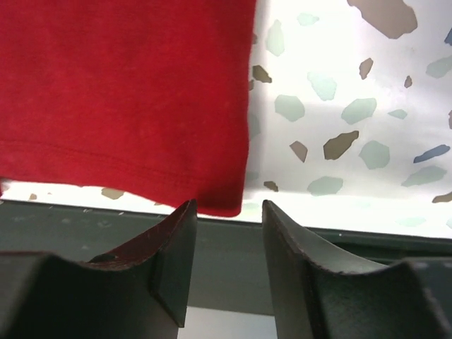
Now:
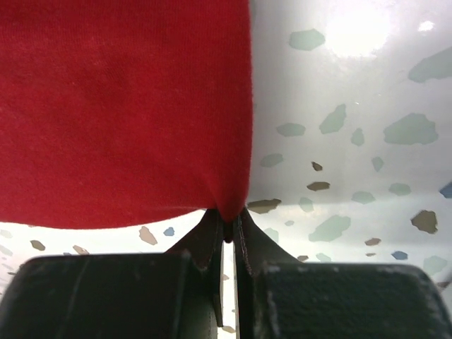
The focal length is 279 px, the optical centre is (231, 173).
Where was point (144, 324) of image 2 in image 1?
on the gripper
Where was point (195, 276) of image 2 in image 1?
on the gripper
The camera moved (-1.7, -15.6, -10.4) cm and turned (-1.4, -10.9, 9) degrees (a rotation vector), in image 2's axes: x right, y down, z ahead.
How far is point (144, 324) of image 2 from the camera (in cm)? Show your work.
Match in image 1: it moves with the camera, so can't triangulate
Depth ≈ 2.9 cm
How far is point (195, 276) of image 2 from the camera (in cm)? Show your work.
Match in image 1: it moves with the camera, so can't triangulate
Depth ≈ 4.2 cm
